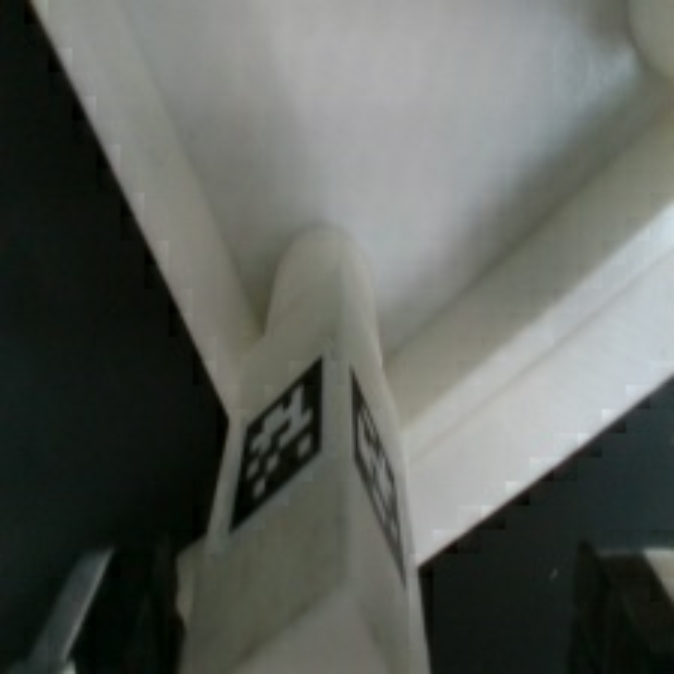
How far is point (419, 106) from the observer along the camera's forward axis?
0.136m

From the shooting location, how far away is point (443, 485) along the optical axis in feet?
0.449

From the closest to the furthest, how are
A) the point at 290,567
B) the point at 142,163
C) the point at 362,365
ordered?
the point at 290,567
the point at 362,365
the point at 142,163

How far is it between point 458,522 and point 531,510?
0.165ft

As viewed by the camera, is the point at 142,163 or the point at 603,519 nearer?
the point at 142,163

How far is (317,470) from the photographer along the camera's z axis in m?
0.078

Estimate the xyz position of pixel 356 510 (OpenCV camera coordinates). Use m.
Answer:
(0.002, 0.016, 0.075)

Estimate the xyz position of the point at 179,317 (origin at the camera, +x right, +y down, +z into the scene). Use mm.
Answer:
(-52, -3, 153)

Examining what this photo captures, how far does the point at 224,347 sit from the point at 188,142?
0.036 meters

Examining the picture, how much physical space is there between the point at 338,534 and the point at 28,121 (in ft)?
0.403

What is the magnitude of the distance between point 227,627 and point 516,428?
90mm

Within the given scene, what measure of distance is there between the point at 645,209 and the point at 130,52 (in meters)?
0.136

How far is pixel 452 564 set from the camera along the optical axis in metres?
0.181

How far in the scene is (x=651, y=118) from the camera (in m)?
0.137

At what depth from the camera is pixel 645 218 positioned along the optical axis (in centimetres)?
12.2

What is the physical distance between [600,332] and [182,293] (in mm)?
109

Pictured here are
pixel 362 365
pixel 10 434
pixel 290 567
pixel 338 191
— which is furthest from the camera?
pixel 10 434

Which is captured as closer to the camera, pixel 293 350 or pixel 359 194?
pixel 293 350

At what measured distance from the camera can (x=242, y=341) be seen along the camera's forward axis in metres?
0.139

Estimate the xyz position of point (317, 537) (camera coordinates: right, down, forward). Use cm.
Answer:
(-0.4, 1.7, 7.2)

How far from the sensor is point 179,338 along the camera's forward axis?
15.5 cm

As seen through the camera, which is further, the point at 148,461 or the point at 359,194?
the point at 148,461

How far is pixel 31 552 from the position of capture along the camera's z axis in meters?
0.177
